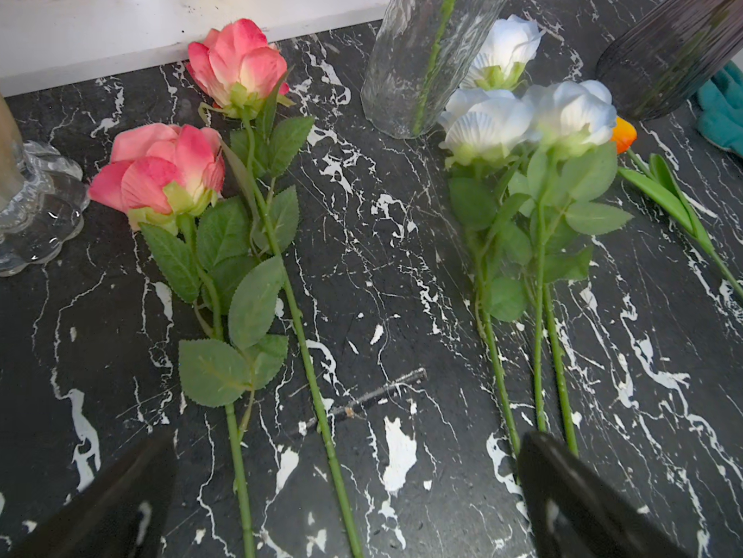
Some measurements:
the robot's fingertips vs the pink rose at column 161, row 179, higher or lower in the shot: Lower.
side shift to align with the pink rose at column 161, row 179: 119 mm to the left.
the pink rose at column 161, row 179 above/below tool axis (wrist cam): 19 mm up.
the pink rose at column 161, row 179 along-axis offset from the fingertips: 161 mm.
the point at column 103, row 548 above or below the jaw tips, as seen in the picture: Below.
